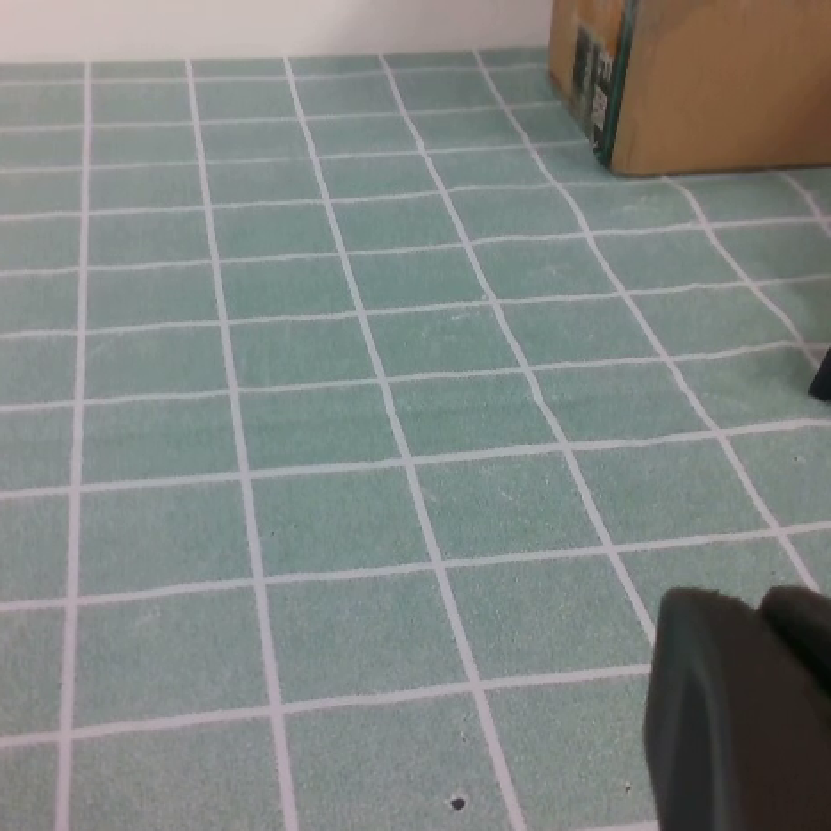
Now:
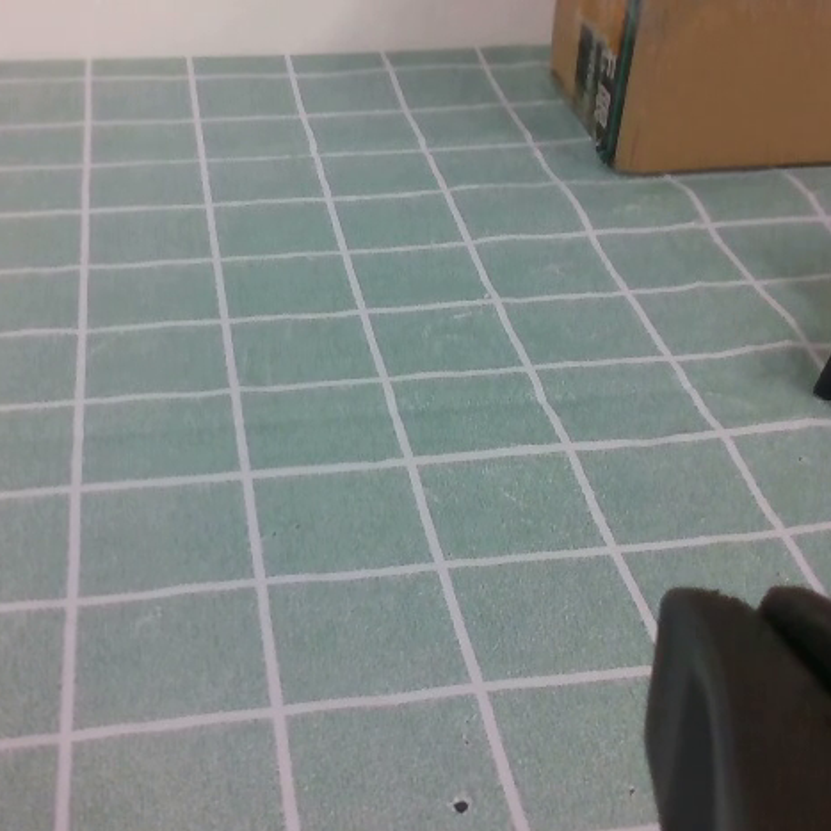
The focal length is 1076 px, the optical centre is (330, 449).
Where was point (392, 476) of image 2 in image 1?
[390, 475]
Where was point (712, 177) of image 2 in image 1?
[709, 178]
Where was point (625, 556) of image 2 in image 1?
[621, 555]
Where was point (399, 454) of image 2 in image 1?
[397, 454]
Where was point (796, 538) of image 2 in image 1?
[791, 537]
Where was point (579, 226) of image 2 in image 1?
[576, 228]
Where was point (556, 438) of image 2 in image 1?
[553, 438]
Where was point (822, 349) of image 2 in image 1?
[818, 350]
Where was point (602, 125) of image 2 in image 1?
[599, 127]
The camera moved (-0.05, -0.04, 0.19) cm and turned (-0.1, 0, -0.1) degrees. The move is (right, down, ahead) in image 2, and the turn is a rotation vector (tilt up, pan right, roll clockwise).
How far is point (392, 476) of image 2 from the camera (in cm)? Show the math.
Same point in image 1: (390, 475)
Lens distortion: small
Corrected for the turn = (390, 475) rotated by (0.1, 0, 0.1) degrees = (390, 473)
Shift in y = 473 − 476 = -3 px, too small to triangulate
Estimated depth ≈ 32.5 cm
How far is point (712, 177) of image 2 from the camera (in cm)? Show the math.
Same point in image 1: (709, 178)
Lens distortion: small
Corrected for the turn = (709, 178) rotated by (0.1, 0, 0.1) degrees = (710, 177)
Shift in x = 710 − 712 = -2 px, too small to triangulate
Estimated depth ≈ 46.6 cm
